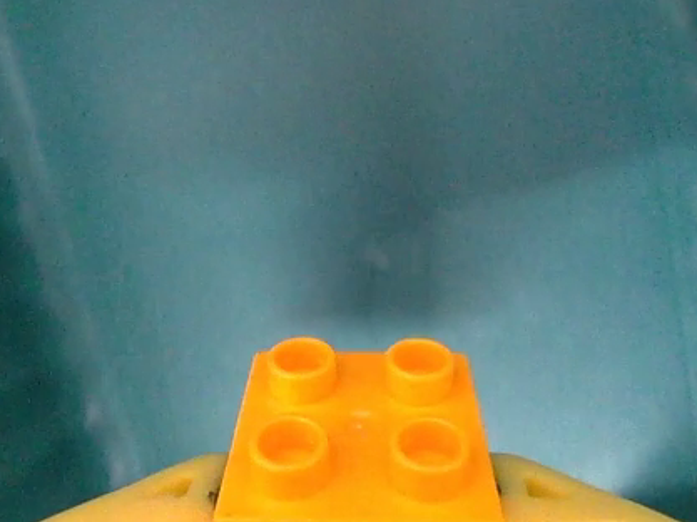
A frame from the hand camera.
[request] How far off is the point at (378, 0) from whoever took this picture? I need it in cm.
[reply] Roughly 12.4 cm.
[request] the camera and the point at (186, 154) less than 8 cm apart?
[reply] No.
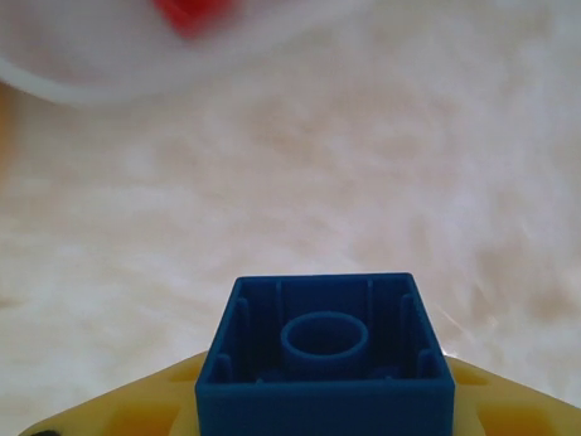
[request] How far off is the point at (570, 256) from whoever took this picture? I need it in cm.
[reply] Roughly 25.1 cm.
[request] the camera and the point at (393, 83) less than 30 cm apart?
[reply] Yes.
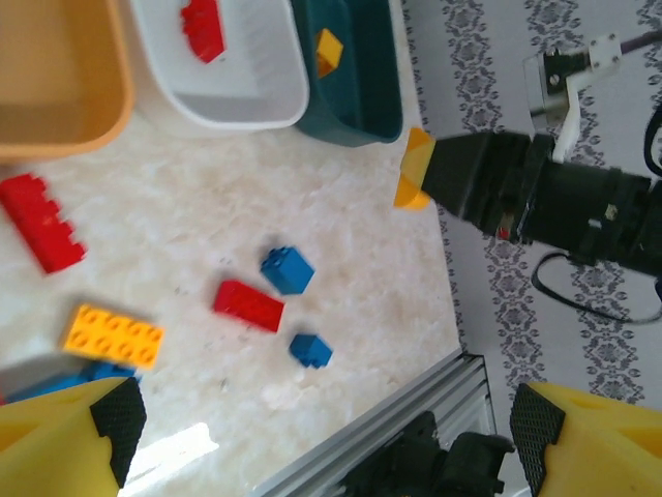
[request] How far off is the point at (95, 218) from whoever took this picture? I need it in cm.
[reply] Roughly 30.8 cm.
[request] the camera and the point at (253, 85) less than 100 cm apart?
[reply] Yes.
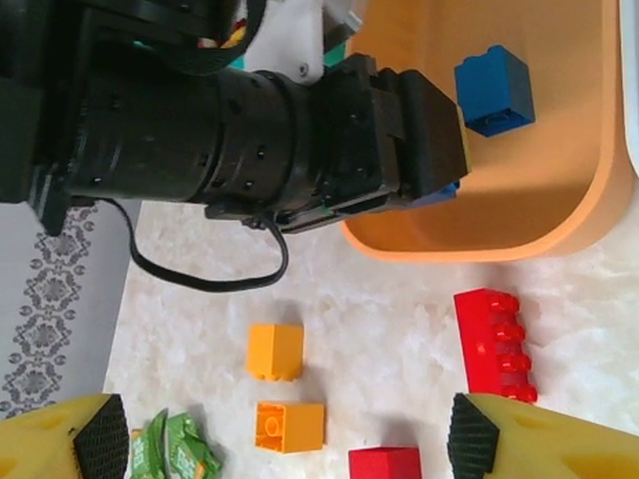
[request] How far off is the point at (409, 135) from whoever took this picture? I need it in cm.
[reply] Roughly 23.3 cm.
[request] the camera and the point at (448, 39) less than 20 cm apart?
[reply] No.
